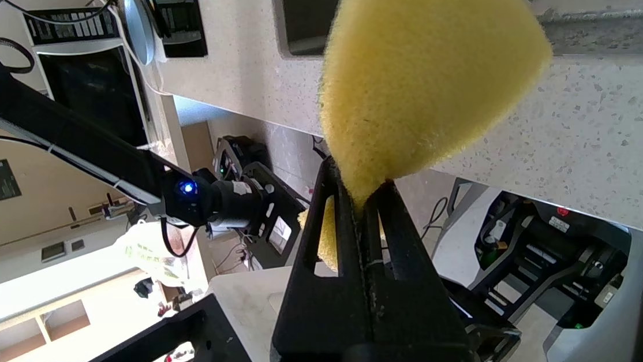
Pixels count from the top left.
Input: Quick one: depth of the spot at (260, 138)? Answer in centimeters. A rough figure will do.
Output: 278
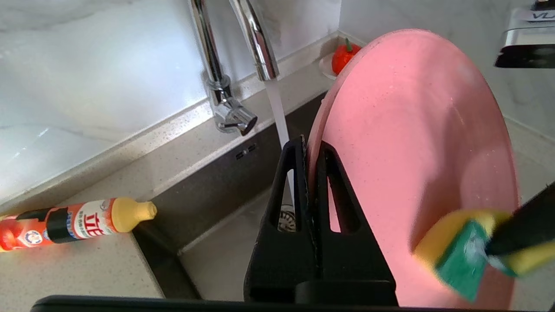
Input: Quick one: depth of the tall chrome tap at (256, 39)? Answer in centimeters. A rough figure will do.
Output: 26
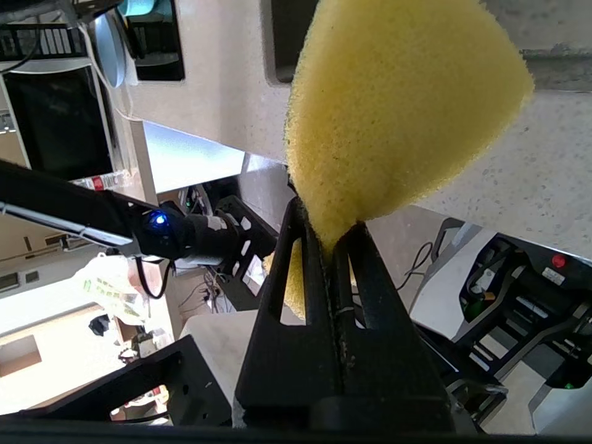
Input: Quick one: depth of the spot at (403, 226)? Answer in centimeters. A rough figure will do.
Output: 160
